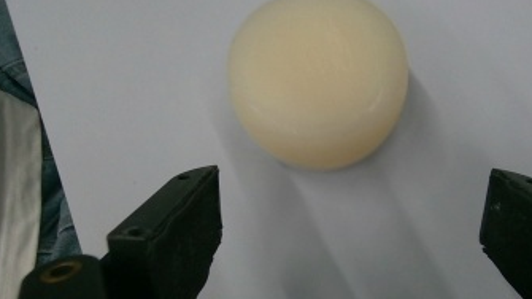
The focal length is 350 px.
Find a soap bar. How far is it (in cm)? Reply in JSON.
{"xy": [318, 77], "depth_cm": 11.3}
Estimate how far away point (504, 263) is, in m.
0.086
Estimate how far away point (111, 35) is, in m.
0.166
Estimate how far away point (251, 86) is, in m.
0.114
